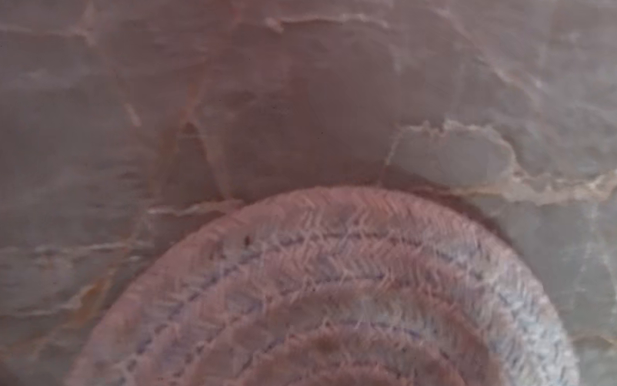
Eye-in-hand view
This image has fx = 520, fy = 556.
Along the viewing direction, how far away is pixel <28, 349> (cm)? Round it.
10
8 centimetres: is pixel <471, 125> farther than that from the camera? True or false?
True.
Checking: how far is pixel <75, 366> from pixel <165, 83> (cm)? Round it.
5
